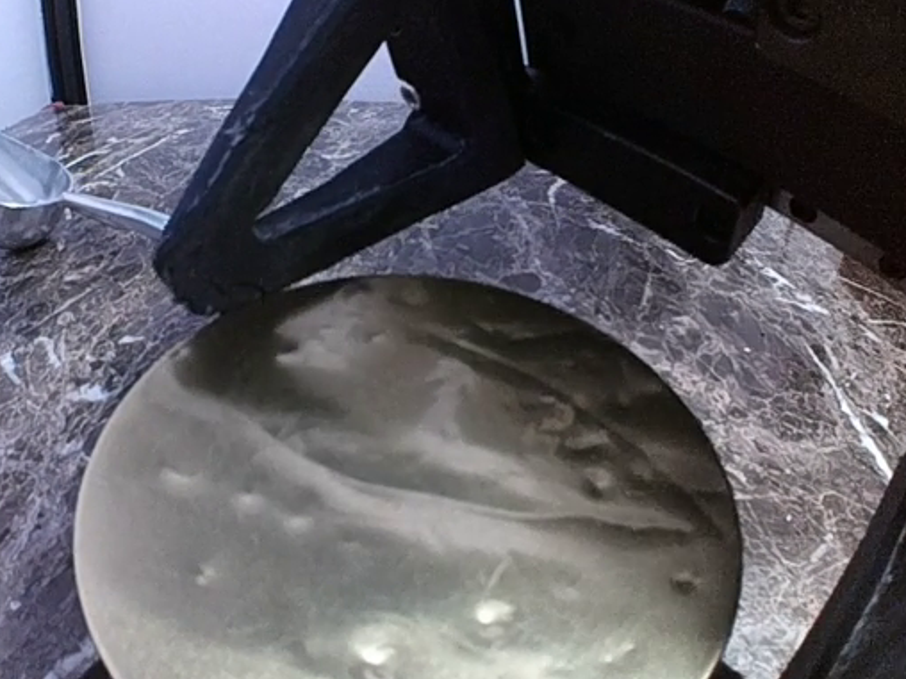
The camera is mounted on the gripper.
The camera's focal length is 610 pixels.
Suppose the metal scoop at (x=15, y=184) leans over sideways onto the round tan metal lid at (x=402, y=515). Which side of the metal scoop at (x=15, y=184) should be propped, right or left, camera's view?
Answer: right
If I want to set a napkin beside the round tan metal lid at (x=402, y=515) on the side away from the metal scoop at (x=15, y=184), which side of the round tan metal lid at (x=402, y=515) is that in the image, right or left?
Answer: right
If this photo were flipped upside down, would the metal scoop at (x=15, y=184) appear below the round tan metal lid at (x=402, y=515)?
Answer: yes
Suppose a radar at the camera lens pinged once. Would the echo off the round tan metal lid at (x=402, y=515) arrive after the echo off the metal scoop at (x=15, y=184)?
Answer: no
